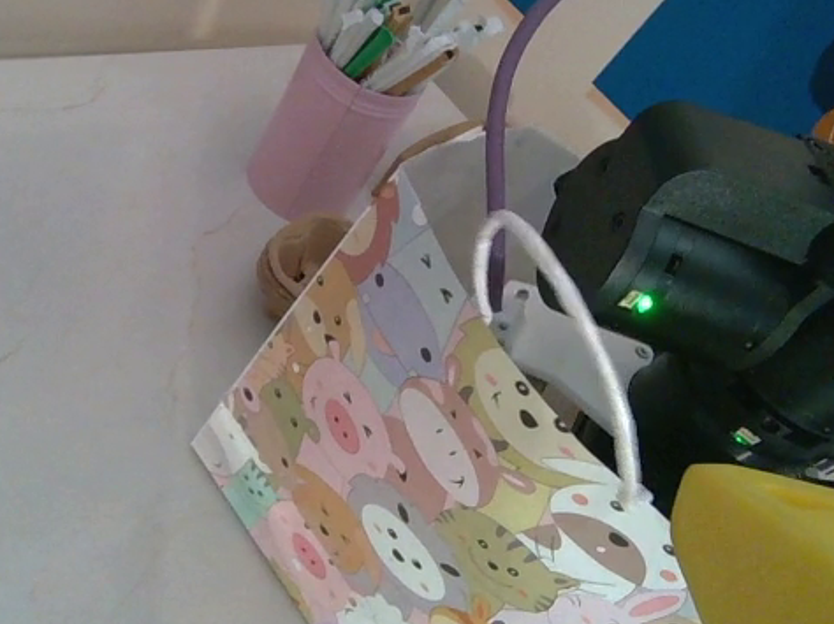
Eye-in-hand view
Operator: what correction lines the end effector up with the bag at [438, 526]? horizontal and vertical
(a) right by 0.05 m, then up by 0.17 m (b) right by 0.05 m, then down by 0.17 m (c) left by 0.05 m, then down by 0.17 m (d) left by 0.05 m, then up by 0.17 m
Robot: (b)
Operator: How far must you still advance to be level with the bag?
(a) 0.15 m (b) 0.08 m
Robot: (a)
